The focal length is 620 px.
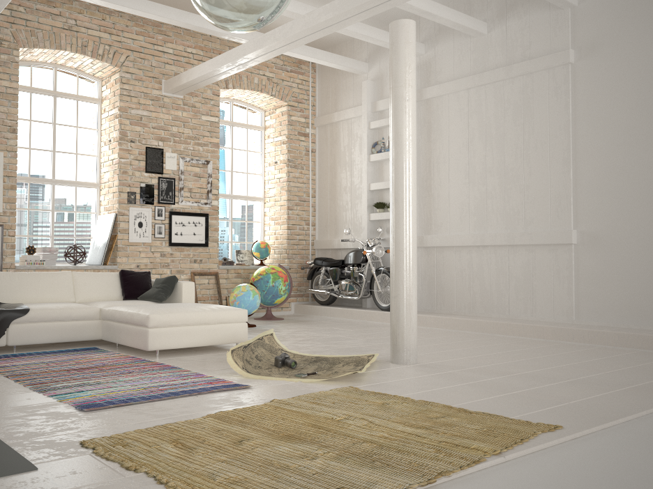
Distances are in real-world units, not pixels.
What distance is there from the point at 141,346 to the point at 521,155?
18.3 feet

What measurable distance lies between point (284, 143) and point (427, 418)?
796 centimetres

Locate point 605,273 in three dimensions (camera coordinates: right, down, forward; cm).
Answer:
(326, 34, 778)

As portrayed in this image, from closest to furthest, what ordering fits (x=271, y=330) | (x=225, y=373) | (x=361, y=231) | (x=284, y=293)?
(x=225, y=373) < (x=271, y=330) < (x=284, y=293) < (x=361, y=231)

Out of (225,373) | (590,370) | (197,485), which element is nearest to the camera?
(197,485)

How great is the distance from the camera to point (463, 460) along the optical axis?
114 inches

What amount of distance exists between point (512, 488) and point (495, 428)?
0.88 meters

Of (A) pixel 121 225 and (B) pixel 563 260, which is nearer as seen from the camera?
(B) pixel 563 260

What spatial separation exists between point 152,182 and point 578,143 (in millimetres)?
5775

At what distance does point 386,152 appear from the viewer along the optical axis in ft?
33.0

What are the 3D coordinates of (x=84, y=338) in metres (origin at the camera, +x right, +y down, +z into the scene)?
(-2.50, 0.98, 6.22)

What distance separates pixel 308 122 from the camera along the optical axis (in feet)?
37.1

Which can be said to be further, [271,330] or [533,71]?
[533,71]

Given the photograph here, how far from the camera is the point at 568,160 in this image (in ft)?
26.6

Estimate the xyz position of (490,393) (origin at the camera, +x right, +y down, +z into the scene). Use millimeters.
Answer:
(1119, 1029, 4455)

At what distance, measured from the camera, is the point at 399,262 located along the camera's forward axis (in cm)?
566

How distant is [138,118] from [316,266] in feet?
12.7

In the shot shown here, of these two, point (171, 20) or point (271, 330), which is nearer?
point (271, 330)

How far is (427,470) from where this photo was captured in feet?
8.99

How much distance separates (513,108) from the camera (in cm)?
865

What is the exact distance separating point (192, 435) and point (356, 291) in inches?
273

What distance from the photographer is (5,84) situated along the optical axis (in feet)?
25.1

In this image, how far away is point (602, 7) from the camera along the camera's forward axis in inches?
310
